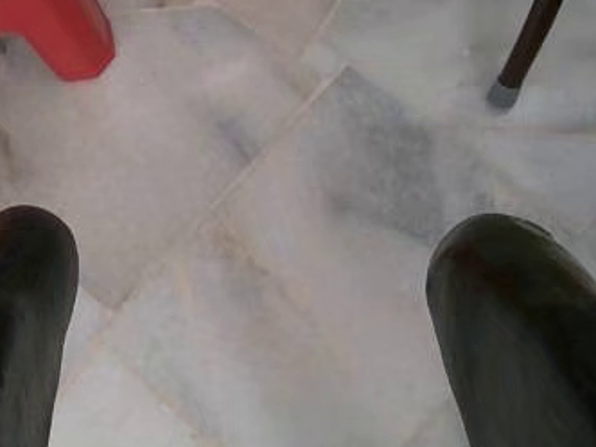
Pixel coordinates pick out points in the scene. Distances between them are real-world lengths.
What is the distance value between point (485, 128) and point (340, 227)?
0.550 ft

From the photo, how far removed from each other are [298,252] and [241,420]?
0.530ft

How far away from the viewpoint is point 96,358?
65.6 cm

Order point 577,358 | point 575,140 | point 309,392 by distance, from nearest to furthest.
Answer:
point 577,358
point 309,392
point 575,140

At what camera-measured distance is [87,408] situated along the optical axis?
64.4 centimetres

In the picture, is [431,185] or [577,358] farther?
[431,185]

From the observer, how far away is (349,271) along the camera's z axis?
2.229 feet

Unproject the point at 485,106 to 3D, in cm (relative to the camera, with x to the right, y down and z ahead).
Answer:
(17.4, -11.1, 72.2)

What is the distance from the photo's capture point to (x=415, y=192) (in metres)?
0.700

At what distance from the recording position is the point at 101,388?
64.9cm

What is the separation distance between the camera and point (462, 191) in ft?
2.299

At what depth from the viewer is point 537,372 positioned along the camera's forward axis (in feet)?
0.258

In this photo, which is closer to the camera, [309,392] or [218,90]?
[309,392]

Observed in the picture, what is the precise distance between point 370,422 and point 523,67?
34.0 cm

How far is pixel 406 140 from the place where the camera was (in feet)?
2.342

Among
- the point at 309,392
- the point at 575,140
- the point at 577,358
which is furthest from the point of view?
the point at 575,140

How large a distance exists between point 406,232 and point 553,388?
61.9 centimetres

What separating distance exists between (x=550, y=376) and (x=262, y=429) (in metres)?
0.591

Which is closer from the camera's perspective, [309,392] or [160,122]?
[309,392]

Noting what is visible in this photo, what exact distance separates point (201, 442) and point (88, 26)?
1.322 feet

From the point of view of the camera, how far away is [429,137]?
0.714 m

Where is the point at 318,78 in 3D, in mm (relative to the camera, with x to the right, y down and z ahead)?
(17, -144, 731)

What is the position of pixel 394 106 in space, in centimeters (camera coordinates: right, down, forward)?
(8.9, -11.2, 72.3)
